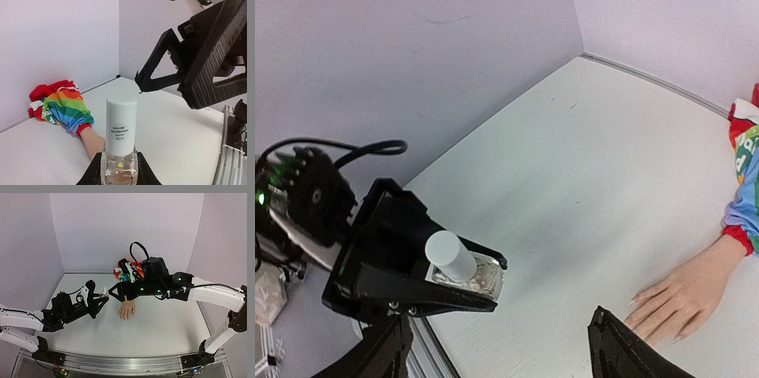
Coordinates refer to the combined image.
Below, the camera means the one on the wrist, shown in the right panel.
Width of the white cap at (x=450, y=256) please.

Approximately 1.6 cm.

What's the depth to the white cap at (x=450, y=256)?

The camera is 12.2 cm from the white cap at (x=450, y=256).

